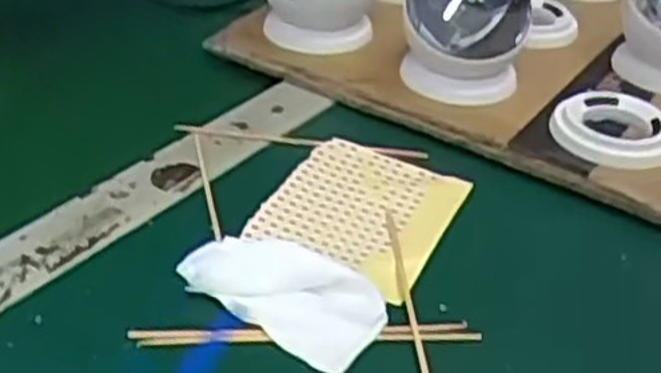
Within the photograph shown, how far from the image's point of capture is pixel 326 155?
53.3 cm

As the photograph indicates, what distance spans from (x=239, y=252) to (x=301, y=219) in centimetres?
5.1

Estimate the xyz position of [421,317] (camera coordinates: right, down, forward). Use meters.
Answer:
(0.042, 0.060, 0.428)

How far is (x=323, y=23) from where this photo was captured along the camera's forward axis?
0.628m

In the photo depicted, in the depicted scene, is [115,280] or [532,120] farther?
[532,120]

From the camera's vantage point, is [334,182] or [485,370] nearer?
[485,370]

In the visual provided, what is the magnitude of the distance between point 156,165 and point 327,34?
0.174m

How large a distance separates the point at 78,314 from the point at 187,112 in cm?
62.9

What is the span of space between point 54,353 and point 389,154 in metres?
0.225

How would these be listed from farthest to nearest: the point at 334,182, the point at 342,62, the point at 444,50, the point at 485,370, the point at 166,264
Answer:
the point at 342,62 → the point at 444,50 → the point at 334,182 → the point at 166,264 → the point at 485,370

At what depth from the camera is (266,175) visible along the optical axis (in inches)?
20.69

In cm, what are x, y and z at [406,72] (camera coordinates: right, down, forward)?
(4.9, -7.3, 59.3)

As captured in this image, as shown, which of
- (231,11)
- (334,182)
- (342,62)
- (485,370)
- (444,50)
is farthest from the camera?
(231,11)

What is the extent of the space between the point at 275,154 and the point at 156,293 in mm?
138

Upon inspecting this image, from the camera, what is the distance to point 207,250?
1.449ft

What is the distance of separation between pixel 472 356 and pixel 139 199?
19.4 centimetres

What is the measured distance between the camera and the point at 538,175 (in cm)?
53.2

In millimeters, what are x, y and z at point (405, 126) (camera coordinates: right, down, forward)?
(46, -37, 567)

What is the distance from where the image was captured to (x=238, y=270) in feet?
1.417

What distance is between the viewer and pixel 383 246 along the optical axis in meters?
0.467

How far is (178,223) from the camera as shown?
0.470 m

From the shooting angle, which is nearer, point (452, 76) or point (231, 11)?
point (452, 76)

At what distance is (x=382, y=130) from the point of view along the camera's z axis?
0.582 metres
